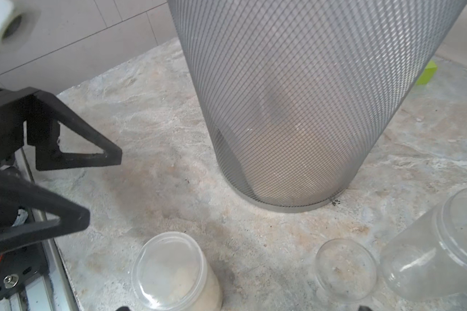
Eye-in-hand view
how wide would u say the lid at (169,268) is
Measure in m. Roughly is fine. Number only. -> 0.06
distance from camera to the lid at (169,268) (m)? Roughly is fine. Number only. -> 0.18
